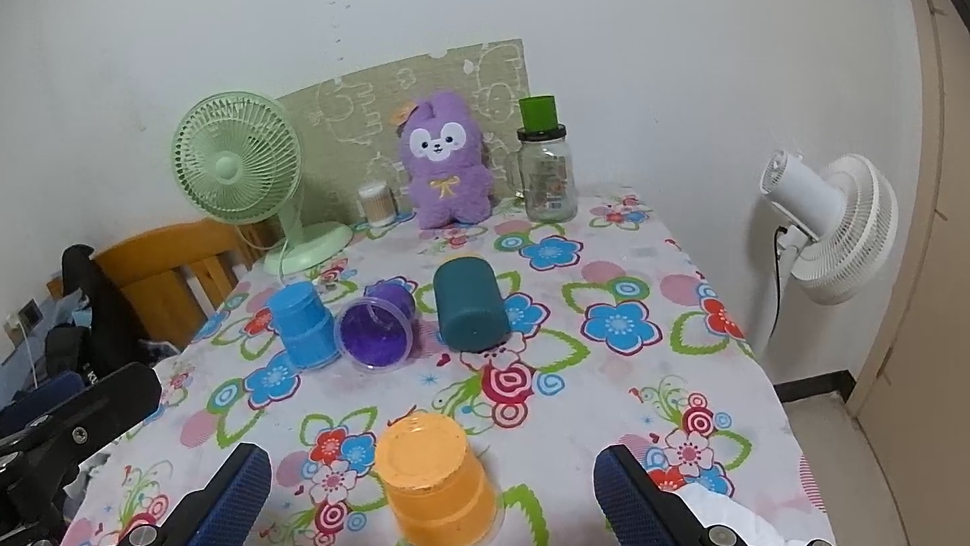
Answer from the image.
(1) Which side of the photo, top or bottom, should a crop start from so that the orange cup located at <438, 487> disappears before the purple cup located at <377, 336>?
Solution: Bottom
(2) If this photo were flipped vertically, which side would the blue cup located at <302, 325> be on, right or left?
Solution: Left
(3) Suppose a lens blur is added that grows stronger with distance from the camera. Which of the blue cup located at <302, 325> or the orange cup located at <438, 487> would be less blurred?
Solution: The orange cup
